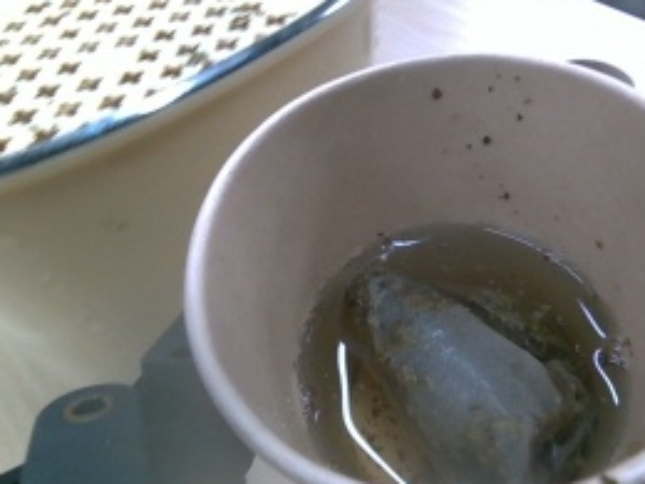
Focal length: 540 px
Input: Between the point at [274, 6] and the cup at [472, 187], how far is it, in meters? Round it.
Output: 0.11
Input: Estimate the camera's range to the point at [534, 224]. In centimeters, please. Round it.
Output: 10
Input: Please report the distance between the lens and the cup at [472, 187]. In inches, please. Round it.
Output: 4
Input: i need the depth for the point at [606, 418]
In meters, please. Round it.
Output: 0.08
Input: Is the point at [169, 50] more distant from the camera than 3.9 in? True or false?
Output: true
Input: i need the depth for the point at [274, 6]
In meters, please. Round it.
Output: 0.18
